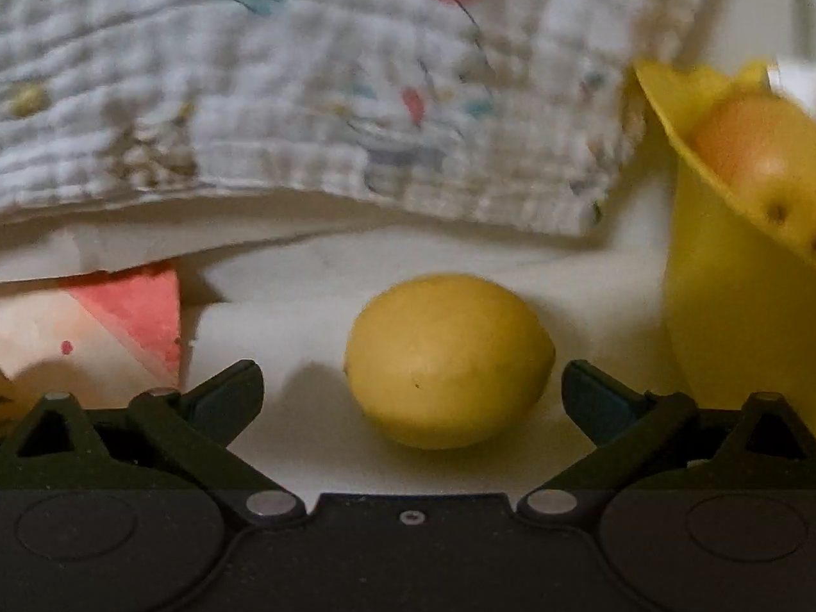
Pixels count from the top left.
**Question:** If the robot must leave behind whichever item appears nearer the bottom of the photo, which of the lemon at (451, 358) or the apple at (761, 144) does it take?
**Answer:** the apple

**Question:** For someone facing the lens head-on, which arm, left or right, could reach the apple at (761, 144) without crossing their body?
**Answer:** left

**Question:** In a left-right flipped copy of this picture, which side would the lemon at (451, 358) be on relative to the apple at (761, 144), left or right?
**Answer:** right

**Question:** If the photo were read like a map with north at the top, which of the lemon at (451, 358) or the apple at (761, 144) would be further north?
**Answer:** the apple

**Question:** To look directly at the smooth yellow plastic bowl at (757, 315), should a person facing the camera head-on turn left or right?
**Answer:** left

